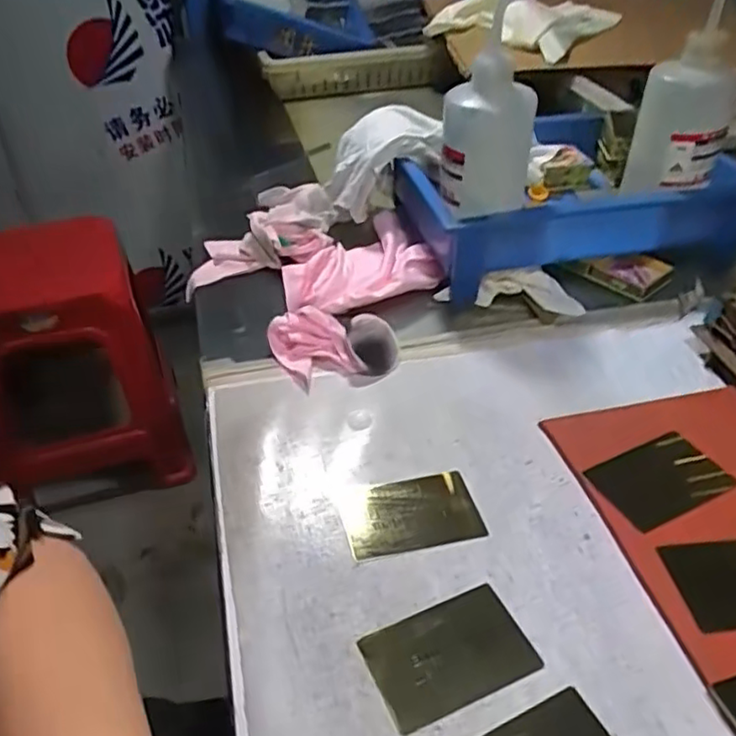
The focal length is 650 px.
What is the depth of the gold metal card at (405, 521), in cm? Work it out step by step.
Opposite edges: (345, 529), (475, 504)
True size ≈ 8.4 cm
Size in pixels = √((475 - 345)² + (529 - 504)²) = 132 px
Distance from the camera = focal length · true size / size in pixels = 650 · 8.4 / 132 = 41.4 cm
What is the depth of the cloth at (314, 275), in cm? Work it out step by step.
Opposite edges: (211, 241), (382, 378)
True size ≈ 20.6 cm
Size in pixels = √((382 - 211)² + (378 - 241)²) = 219 px
Distance from the camera = focal length · true size / size in pixels = 650 · 20.6 / 219 = 61.1 cm
